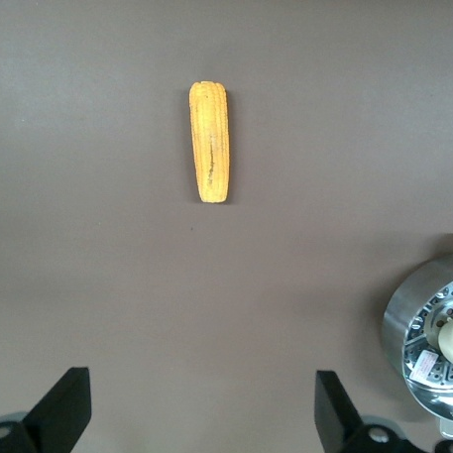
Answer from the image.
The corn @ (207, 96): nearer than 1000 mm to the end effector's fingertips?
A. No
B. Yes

B

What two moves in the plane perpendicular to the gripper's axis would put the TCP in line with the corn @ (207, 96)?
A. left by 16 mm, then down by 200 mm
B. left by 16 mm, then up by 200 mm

B

